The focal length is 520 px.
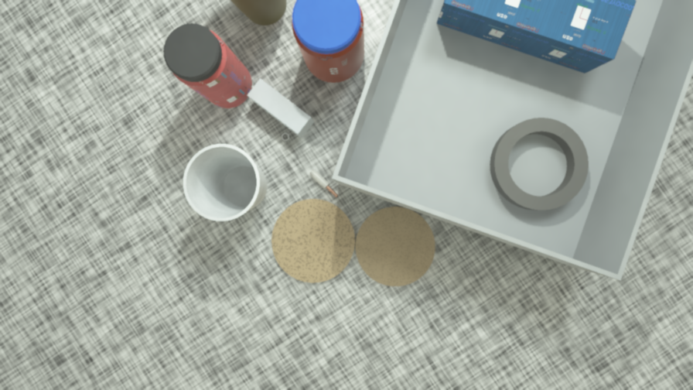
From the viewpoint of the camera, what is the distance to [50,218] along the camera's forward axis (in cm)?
65.9

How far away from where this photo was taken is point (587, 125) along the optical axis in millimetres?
632

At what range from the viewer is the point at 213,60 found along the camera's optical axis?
1.674 feet

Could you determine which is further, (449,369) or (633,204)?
(449,369)

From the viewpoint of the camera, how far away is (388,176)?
64.0cm

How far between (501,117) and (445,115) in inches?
2.65

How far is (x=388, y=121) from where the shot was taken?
642mm

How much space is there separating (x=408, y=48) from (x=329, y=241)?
0.255 metres

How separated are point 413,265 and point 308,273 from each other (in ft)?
0.422

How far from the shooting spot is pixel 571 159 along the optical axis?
614 mm

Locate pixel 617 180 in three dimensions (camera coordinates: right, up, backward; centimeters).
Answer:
(30.2, 1.6, -58.3)

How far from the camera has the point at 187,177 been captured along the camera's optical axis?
21.71 inches

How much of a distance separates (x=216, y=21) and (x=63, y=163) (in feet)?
0.867

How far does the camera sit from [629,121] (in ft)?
1.981

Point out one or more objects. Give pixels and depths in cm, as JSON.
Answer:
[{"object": "plug", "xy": [322, 182], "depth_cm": 63.7}, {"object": "coaster", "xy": [395, 246], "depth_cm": 63.6}, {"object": "box", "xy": [545, 27], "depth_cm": 55.8}, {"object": "block", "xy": [281, 107], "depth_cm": 61.5}]

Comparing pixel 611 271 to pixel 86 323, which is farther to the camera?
pixel 86 323

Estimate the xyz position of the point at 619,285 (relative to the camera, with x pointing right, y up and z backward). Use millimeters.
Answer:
(328, -108, -628)

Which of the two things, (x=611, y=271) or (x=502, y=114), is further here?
(x=502, y=114)
